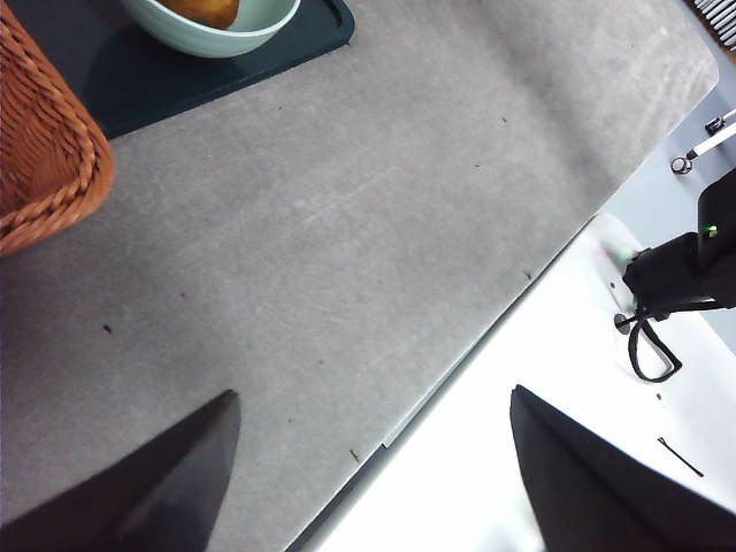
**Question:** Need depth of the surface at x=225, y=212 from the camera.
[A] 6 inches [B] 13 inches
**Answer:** B

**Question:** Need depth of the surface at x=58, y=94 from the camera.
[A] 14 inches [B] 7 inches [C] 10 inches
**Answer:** C

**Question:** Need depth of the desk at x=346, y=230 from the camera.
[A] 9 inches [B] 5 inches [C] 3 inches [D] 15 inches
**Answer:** D

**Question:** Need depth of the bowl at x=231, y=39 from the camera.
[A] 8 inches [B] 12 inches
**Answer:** B

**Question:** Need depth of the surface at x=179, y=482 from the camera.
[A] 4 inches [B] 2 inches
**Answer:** A

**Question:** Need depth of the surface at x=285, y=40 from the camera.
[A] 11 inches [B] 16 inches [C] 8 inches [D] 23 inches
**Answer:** B

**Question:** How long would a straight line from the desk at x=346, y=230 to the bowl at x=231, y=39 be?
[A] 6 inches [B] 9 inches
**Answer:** A

